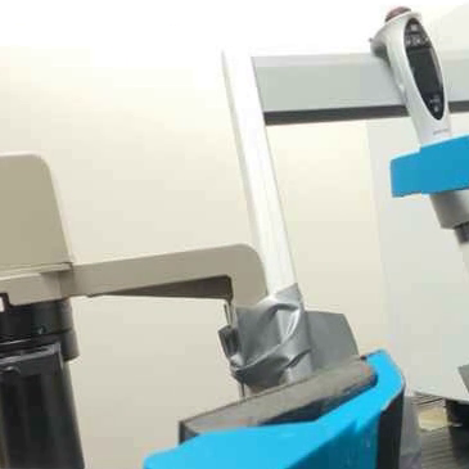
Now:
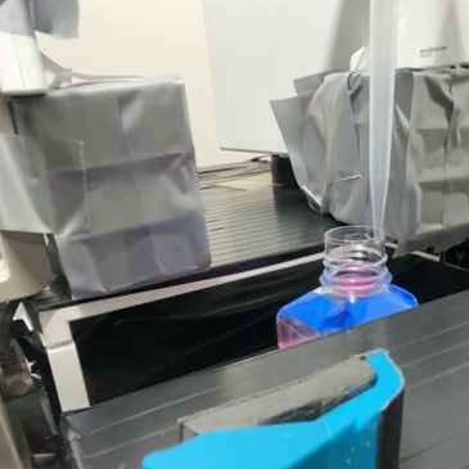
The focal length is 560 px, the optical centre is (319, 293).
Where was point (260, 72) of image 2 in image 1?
[438, 331]
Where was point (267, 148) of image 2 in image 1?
[447, 396]
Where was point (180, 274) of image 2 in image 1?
out of view
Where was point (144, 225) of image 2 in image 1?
out of view
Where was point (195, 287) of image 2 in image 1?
out of view
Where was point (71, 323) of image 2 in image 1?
out of view
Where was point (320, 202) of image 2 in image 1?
out of view
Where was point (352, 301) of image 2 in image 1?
out of view
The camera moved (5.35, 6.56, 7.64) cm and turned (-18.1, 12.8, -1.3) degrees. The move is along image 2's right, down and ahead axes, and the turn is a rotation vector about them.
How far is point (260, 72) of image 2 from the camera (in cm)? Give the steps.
In image 1: (438, 331)
Lens distortion: small
Corrected for the turn = (438, 331) rotated by (18.1, -12.8, 1.3) degrees = (313, 153)
Parallax in y = 153 - 72 = 81 px
Pixels from centre = 153 - 293 = -140 px
Depth = (focal length * move down - pixels from centre * move ahead) / parallax = (560 * 6.56 - (-140) * 7.64) / 81 = (3673.6 - (-1069.6)) / 81 = 4743.2 / 81 = 58.6 cm
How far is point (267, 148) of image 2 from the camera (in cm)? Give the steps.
In image 1: (447, 396)
Lens distortion: small
Corrected for the turn = (447, 396) rotated by (18.1, -12.8, 1.3) degrees = (318, 218)
Parallax in y = 218 - 148 = 70 px
Pixels from centre = 218 - 293 = -75 px
Depth = (focal length * move down - pixels from centre * move ahead) / parallax = (560 * 6.56 - (-75) * 7.64) / 70 = (3673.6 - (-573)) / 70 = 4246.6 / 70 = 60.7 cm
